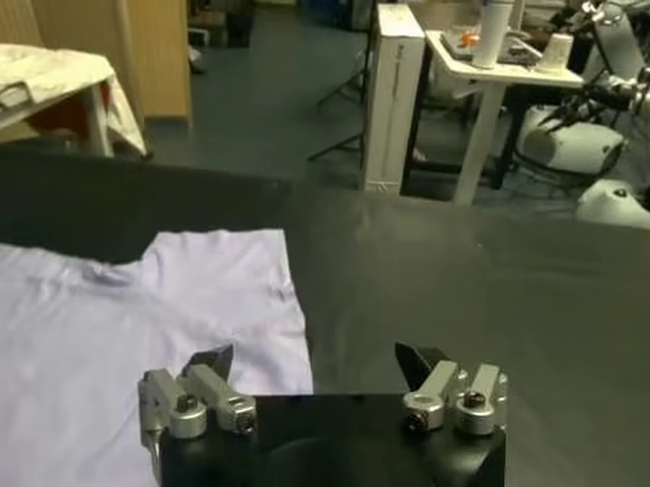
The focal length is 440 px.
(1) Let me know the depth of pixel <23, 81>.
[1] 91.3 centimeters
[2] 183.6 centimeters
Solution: [1] 91.3 centimeters
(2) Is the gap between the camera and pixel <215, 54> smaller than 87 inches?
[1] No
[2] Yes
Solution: [1] No
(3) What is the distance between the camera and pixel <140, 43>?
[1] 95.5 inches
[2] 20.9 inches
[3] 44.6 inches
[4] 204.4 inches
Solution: [1] 95.5 inches
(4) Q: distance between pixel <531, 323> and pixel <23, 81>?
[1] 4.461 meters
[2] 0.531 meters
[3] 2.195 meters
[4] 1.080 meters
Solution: [4] 1.080 meters
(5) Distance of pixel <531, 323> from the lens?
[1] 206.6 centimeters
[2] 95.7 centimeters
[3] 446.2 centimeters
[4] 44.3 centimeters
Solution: [4] 44.3 centimeters
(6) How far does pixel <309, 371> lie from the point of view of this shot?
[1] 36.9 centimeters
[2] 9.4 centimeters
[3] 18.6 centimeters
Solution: [1] 36.9 centimeters
